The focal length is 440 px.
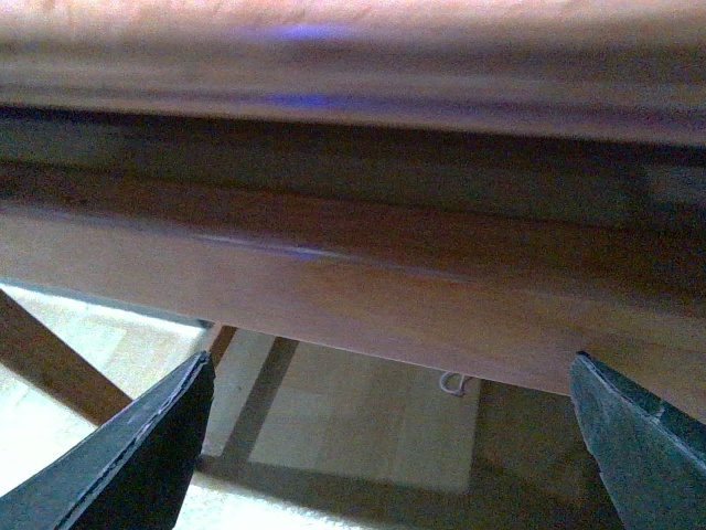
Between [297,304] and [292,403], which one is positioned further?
[292,403]

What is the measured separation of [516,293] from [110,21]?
93 mm

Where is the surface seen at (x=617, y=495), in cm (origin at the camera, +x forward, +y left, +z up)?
(8.6, -5.2, -4.4)

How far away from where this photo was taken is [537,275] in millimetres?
96

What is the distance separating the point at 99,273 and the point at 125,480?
0.095m

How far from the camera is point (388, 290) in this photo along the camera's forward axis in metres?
0.107

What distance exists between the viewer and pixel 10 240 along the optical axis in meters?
0.145

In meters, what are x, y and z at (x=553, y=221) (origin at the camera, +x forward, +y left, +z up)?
(0.105, -0.048, 0.012)

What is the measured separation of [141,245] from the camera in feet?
0.408

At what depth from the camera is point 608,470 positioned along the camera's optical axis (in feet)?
0.289

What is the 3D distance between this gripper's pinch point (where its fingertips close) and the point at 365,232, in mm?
33

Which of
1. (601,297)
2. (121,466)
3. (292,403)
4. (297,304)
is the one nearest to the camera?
(121,466)

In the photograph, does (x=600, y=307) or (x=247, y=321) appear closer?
(x=600, y=307)

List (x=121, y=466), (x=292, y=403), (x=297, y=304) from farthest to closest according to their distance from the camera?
1. (x=292, y=403)
2. (x=297, y=304)
3. (x=121, y=466)

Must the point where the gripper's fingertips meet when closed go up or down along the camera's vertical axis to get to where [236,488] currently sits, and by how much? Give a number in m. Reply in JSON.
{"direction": "down", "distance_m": 0.363}

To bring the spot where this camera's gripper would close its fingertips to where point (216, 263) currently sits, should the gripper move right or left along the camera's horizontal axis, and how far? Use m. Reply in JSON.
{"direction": "left", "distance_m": 0.045}

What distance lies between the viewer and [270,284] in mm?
119

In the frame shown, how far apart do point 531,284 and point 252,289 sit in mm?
73

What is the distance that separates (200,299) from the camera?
13.6cm

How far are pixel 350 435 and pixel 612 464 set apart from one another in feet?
2.517

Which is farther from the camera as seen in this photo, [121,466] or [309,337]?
[309,337]

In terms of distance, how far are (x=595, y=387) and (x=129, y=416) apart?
0.091 m

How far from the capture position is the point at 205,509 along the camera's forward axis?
0.755 m

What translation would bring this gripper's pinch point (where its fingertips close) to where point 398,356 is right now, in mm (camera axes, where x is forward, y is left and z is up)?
(26, -5, -2)

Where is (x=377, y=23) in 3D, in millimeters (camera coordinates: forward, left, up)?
(64, -4, 36)

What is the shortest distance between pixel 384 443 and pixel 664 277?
76.5cm

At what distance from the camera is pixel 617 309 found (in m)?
0.093
